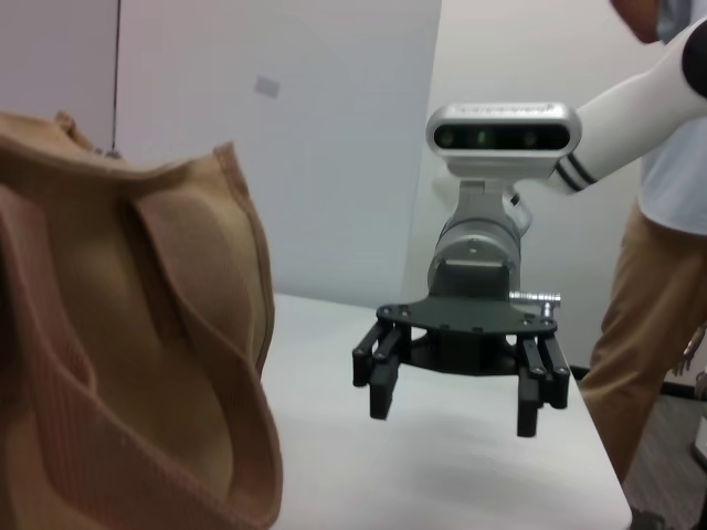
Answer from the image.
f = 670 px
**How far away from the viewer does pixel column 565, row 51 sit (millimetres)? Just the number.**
1933

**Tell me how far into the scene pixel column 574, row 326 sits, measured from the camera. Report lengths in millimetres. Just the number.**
2353

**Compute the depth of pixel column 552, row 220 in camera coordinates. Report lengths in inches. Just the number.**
88.3

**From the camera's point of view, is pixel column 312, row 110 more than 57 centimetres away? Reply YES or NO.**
YES

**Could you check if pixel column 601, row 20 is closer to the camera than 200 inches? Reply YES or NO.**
YES

